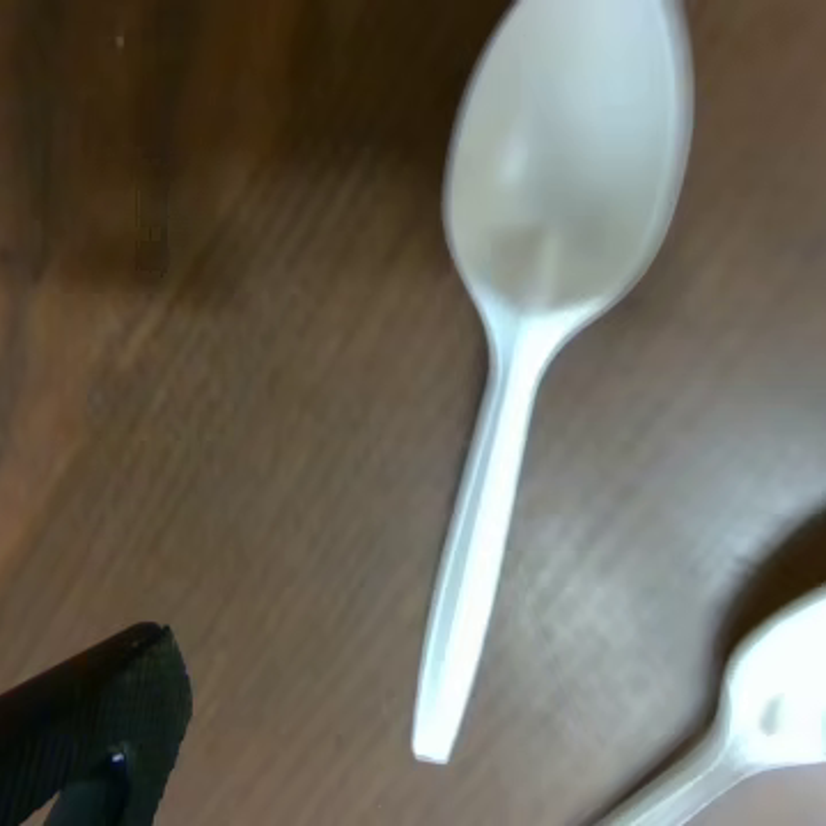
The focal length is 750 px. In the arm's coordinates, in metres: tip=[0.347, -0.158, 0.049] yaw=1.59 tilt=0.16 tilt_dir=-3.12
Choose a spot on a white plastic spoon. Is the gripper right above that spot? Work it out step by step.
White plastic spoon: pixel (806, 668)
Going straight down, the gripper lands at: (522, 502)
Gap right in the picture ≈ 0.059 m
Gap up in the picture ≈ -0.035 m
Picture right, in the arm's axes = (cos(yaw), sin(yaw)) = (cos(1.59), sin(1.59)) = (-0.019, 1.000)
Picture up, in the arm's axes = (-sin(yaw), cos(yaw)) = (-1.000, -0.019)
Move = gap right × picture right + gap up × picture up = 0.059 × (-0.019, 1.000) + (-0.035) × (-1.000, -0.019) = (0.034, 0.060) m
Goal = tip + move = (0.347, -0.158) + (0.034, 0.060) = (0.381, -0.098) m
Distance to move = √(0.034² + 0.060²) = 0.069 m
Lined up (within 0.02 m)? 0.069 ≥ 0.02, so no
